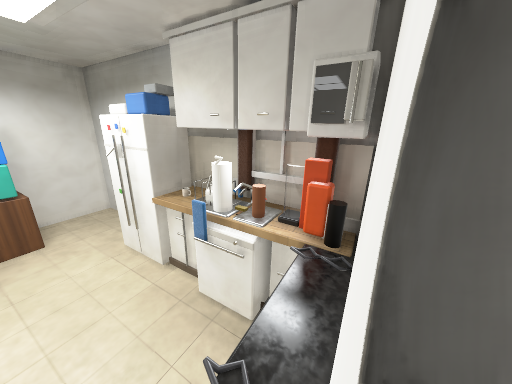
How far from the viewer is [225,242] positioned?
1.802 meters

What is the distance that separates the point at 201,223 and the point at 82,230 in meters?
2.966

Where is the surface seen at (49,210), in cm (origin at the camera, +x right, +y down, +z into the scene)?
(-365.7, 32.8, 357.1)

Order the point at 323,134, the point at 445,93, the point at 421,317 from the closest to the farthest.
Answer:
the point at 421,317, the point at 445,93, the point at 323,134

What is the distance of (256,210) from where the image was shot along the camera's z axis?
1.805 m

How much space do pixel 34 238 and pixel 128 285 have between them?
1.796 meters

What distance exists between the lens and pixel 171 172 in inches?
98.09

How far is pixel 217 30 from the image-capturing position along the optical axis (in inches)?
70.35

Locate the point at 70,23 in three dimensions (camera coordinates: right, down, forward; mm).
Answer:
(-1874, -1702, 2038)

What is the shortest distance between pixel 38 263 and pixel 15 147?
191.0 cm

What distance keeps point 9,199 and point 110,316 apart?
2.226 metres

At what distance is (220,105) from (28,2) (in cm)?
153.9

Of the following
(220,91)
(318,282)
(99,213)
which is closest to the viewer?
(318,282)

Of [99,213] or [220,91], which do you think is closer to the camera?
[220,91]

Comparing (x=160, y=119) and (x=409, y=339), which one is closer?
(x=409, y=339)

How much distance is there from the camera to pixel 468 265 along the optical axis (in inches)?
8.09

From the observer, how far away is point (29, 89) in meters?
3.132

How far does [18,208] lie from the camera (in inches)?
104.39

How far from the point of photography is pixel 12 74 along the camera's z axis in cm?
296.7

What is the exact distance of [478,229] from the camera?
201mm

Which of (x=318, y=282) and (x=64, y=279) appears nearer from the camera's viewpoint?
(x=318, y=282)

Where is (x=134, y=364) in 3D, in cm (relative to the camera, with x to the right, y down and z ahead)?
(-92.4, 131.2, 153.4)

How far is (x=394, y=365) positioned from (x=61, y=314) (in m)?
2.746
